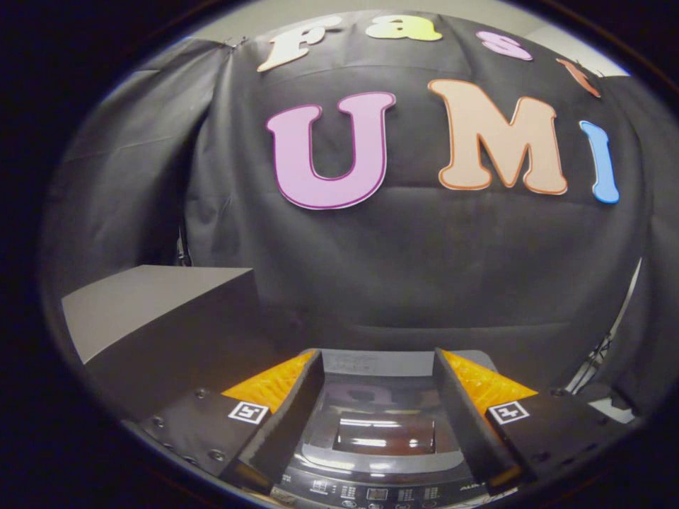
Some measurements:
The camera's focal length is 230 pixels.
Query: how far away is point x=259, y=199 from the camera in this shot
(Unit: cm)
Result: Around 54.5 centimeters.
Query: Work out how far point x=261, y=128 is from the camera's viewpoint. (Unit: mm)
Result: Around 481 millimeters.
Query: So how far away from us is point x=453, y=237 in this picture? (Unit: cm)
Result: Around 42.8 centimeters.
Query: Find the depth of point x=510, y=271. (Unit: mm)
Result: Around 411 millimeters.
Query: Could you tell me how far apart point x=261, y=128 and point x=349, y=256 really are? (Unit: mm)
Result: Around 437 millimeters.
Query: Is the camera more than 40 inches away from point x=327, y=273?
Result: No.
